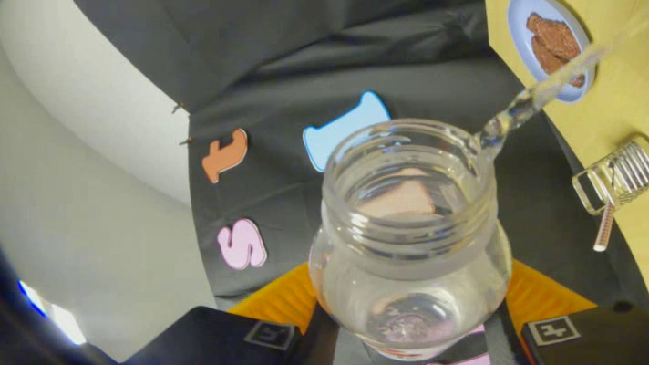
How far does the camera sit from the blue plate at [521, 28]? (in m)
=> 0.350 m
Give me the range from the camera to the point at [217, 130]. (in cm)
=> 135.8 cm
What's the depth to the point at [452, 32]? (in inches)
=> 28.6 in
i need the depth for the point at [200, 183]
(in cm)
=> 134.9 cm
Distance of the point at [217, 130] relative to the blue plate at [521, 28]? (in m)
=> 1.309 m
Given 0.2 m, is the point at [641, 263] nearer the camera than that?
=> No
